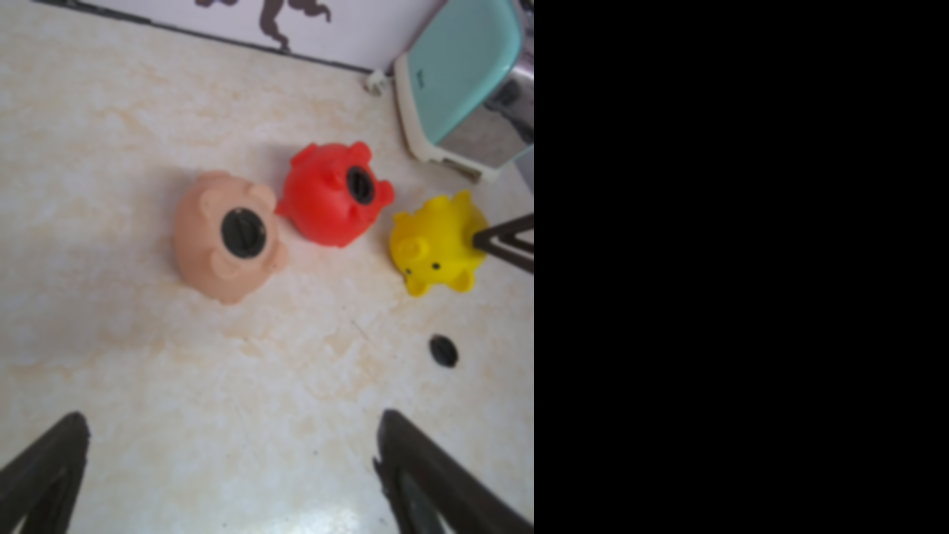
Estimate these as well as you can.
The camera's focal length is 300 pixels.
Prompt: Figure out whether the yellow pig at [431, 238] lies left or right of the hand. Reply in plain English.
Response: It's right for the yellow pig at [431, 238].

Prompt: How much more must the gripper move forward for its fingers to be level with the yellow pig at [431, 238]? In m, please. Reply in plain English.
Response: 0.279 m.

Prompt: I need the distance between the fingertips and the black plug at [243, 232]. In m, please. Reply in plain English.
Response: roughly 0.190 m

